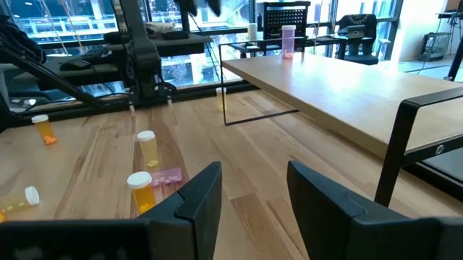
**Range to the yellow bottle at pixel <139, 180>? Round it.**
I'd estimate 11 in.

**From the fingertips, how far forward (along the gripper axis) is the pink bottle at pixel <288, 29>? Round it.**
Roughly 15 in ahead of the tips.

**Determine the left-right offset of the pink bottle at pixel <288, 29> from the fingertips. Round it.**
3 in right, roughly.

**Operator question: is the yellow bottle at pixel <139, 180> to the gripper's left in this view?**
Yes

**How far above or below the gripper's pointing line does the pink bottle at pixel <288, 29> sit in the in-hand camera? Round it.**
It's 3 in up.

